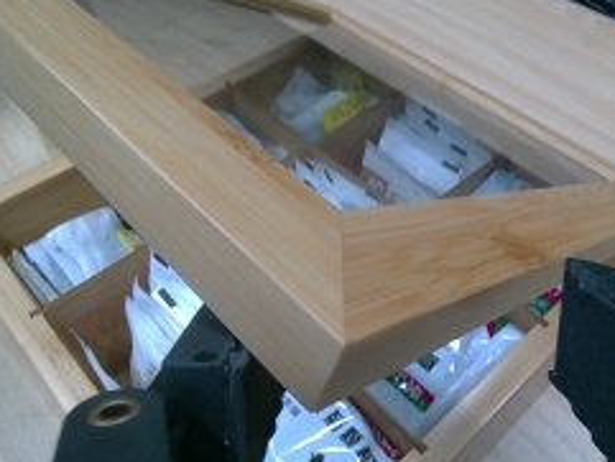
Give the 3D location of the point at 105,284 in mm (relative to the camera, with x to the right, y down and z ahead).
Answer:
(-81, 22, 236)

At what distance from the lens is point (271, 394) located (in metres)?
0.087

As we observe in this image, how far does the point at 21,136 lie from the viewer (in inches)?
16.46

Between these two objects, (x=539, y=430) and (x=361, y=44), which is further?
(x=361, y=44)

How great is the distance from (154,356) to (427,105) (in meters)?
0.184

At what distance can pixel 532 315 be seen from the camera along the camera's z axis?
0.676 ft

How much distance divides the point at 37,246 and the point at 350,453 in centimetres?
18.2

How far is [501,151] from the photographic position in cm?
26.2

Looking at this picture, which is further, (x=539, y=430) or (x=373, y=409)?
(x=539, y=430)

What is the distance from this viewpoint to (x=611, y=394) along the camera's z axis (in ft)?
0.247

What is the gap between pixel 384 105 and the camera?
0.303m

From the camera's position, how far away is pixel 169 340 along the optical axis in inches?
8.59

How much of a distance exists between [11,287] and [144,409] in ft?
0.637

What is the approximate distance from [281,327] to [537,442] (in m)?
0.221

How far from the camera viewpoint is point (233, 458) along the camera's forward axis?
72 millimetres

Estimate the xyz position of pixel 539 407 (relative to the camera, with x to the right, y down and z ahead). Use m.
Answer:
(0.113, 0.086, 0.254)

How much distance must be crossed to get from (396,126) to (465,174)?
0.049m

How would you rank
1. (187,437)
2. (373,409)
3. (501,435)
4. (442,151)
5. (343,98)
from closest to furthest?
(187,437) < (373,409) < (501,435) < (442,151) < (343,98)

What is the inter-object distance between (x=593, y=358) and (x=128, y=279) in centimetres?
19.8

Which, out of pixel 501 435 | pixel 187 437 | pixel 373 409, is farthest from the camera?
pixel 501 435

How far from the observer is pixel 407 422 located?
0.632 feet

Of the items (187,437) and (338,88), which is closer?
(187,437)

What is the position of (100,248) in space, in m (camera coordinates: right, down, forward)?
(-0.094, 0.009, 0.269)
